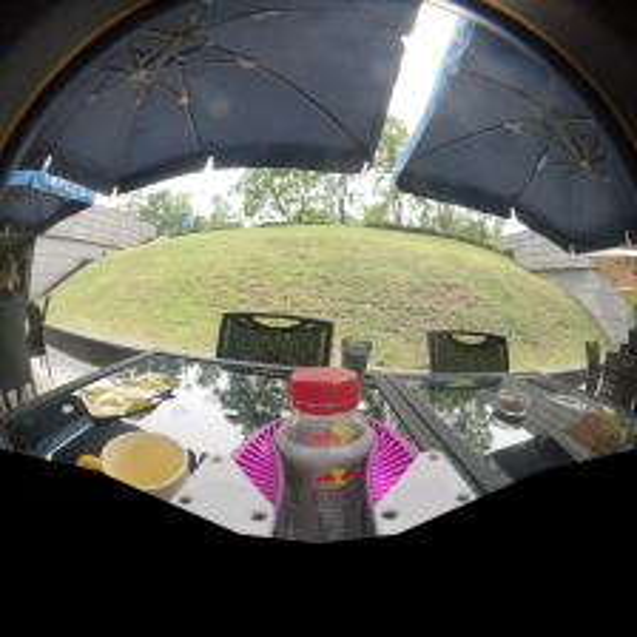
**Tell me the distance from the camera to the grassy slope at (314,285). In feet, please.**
In camera coordinates, the grassy slope at (314,285) has a depth of 12.2 ft.

